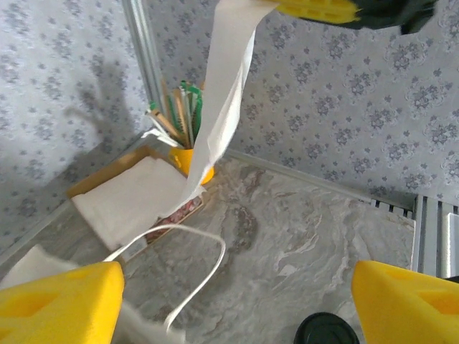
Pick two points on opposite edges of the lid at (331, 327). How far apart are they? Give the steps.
Real size ≈ 7.5 cm
Edge pixels: (298, 327), (351, 327)
Size in pixels = 351 - 298 = 53 px
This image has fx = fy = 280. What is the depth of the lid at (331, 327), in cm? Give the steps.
Depth = focal length * real size / size in pixels = 280 * 7.5 / 53 = 39.6 cm
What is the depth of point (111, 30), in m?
0.65
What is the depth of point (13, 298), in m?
0.07
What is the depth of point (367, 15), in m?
0.15
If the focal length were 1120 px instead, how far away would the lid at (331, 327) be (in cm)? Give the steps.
Depth = focal length * real size / size in pixels = 1120 * 7.5 / 53 = 158.5 cm
